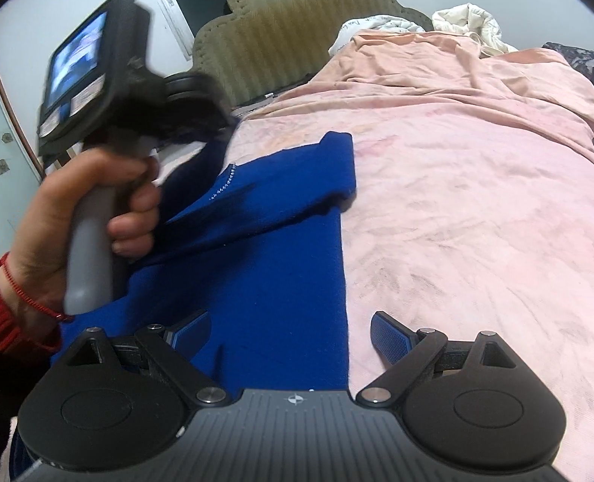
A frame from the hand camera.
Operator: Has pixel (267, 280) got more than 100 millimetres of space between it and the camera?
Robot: Yes.
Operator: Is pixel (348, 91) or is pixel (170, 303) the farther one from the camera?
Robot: Pixel (348, 91).
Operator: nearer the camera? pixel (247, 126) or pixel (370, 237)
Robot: Pixel (370, 237).
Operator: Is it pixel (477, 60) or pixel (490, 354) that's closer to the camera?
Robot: Pixel (490, 354).
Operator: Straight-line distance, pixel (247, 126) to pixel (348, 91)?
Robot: 288 millimetres.
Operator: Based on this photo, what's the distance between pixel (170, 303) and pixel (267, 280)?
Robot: 94 millimetres.
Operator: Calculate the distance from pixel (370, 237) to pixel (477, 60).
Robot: 453 millimetres.
